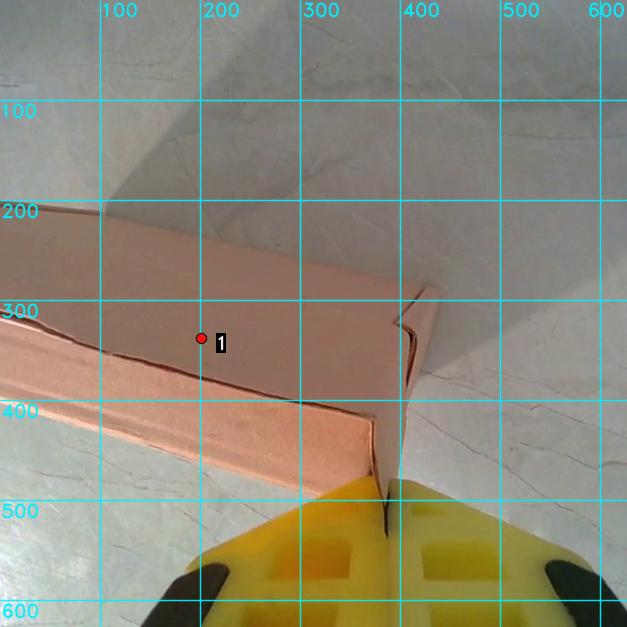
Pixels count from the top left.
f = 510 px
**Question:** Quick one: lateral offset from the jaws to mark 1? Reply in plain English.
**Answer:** It's 40 mm left.

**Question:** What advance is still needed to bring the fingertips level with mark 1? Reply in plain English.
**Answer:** 30 mm ahead.

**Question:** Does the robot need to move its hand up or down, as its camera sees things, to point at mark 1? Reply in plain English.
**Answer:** Up in the wrist-cam view.

